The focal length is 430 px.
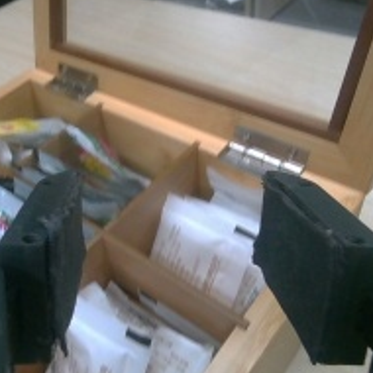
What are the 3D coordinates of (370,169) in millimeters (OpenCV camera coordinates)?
(75, -7, 187)

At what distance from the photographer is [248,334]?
5.87 inches

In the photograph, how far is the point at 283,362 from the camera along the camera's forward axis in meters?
0.193

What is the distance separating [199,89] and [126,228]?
8.4 centimetres

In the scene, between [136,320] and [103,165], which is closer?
[136,320]

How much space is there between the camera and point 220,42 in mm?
224

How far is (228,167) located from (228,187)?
11mm

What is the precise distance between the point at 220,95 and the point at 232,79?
0.033ft

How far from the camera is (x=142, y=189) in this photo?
0.660 ft

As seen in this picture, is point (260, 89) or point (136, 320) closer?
point (136, 320)

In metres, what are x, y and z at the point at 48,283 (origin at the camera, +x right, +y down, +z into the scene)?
(-0.023, 0.016, 0.069)

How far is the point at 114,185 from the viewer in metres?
0.225

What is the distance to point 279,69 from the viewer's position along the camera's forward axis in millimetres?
208

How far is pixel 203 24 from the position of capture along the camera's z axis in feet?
0.755

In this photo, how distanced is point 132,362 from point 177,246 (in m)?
0.066

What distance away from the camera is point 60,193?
8.7 centimetres

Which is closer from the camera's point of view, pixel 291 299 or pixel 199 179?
pixel 291 299
